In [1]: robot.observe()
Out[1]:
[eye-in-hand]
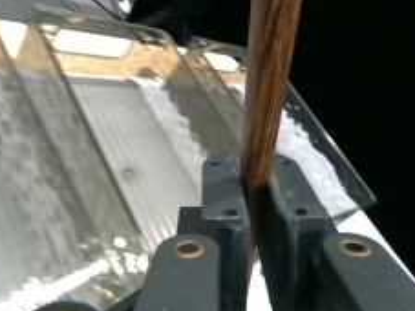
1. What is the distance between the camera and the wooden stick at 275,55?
75 millimeters
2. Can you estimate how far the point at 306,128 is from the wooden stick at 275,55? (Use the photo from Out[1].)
482 millimeters
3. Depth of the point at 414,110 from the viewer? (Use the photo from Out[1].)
1140 millimeters
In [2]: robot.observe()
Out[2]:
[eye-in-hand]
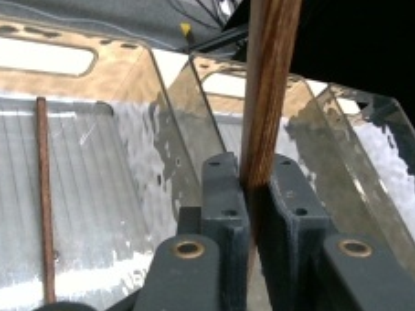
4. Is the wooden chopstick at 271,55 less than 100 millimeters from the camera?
yes
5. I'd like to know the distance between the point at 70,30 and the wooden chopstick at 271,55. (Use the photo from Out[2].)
232 millimeters
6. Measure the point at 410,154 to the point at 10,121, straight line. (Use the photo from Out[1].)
1151 millimeters
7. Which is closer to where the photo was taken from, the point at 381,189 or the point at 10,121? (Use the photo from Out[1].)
the point at 10,121
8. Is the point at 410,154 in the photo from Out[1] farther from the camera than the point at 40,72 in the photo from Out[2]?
yes
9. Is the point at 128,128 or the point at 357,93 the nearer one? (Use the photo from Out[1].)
the point at 128,128
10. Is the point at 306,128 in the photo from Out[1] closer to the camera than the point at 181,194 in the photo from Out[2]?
no
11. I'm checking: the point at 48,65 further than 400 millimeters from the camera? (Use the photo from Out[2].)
no
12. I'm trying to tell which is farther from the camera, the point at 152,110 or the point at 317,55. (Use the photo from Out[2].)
the point at 317,55
